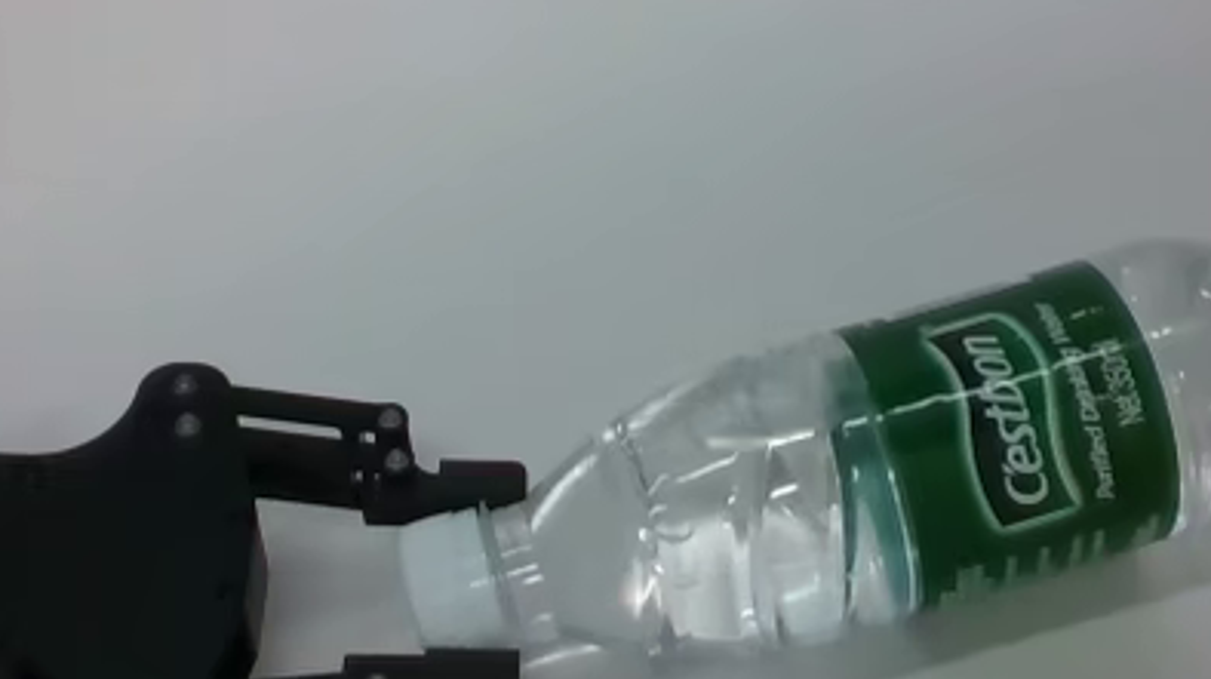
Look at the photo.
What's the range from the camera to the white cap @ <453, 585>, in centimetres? 35.1 cm
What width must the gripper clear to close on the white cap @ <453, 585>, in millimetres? 18 mm
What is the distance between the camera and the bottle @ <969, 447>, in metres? 0.343 m
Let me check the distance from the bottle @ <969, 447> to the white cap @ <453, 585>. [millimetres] 100 mm
